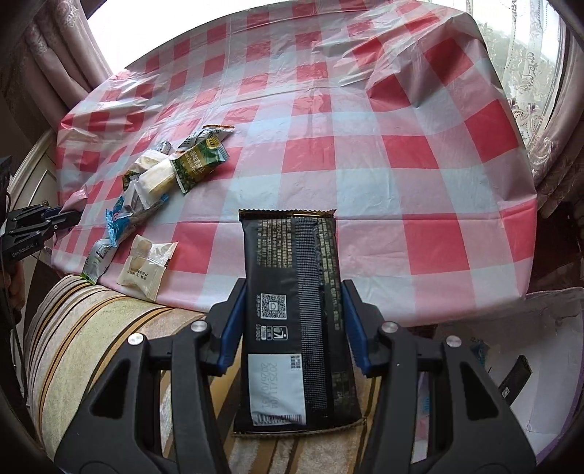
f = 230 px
The estimated distance from the black snack packet at pixel (292, 310) to the cream packet at pixel (146, 266) is 16 cm.
The estimated distance from pixel (174, 156) to pixel (388, 405) is 33 cm.
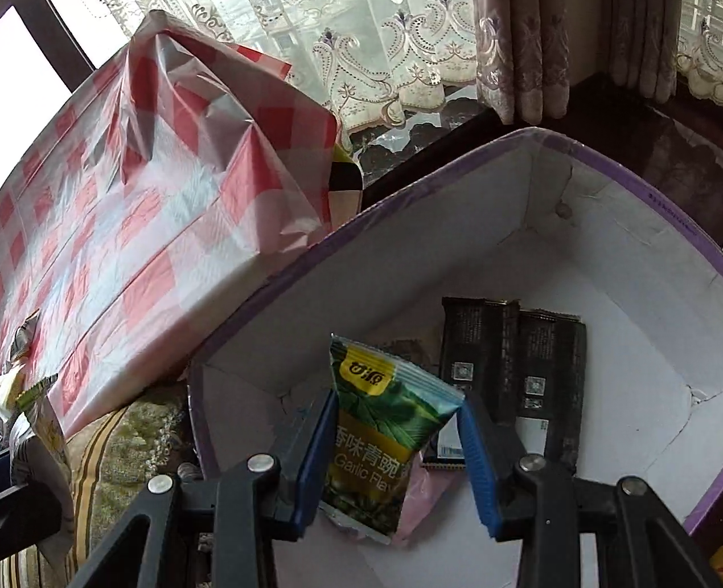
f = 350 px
The estimated distance from the green packet at pixel (385, 437) to pixel (498, 72) is 102 cm.
The estimated distance from pixel (340, 347) to pixel (354, 573) is 19 cm.
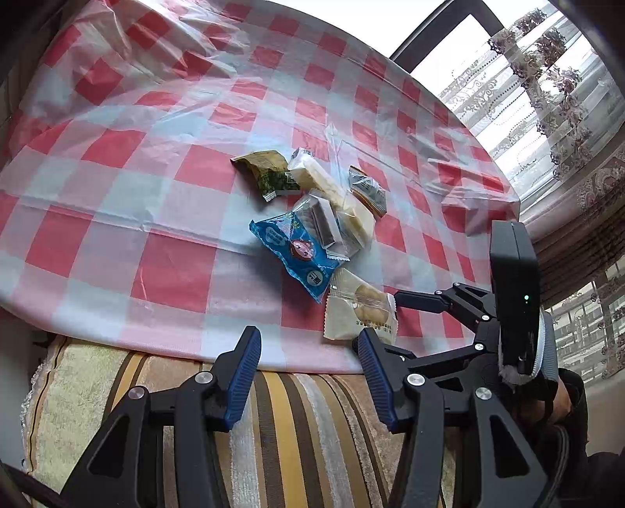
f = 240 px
The estimated distance from pixel (349, 192) to pixel (368, 159) is 14 cm.
The estimated distance from pixel (274, 210) to pixel (358, 394) is 17 cm.
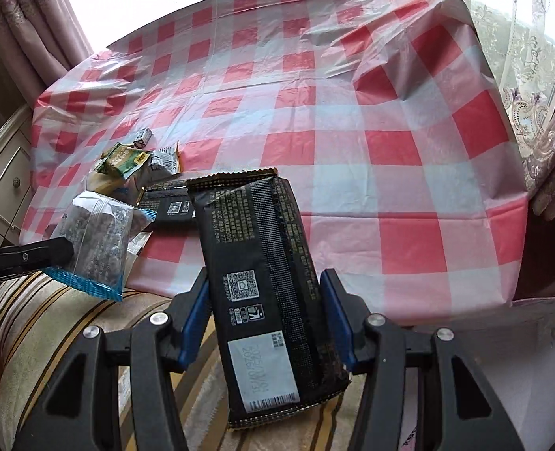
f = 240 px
The estimated distance from the tabletop at pixel (384, 131) to pixel (326, 14) is 32 cm.
The estimated distance from pixel (255, 213) to pixel (182, 69) is 50 cm.
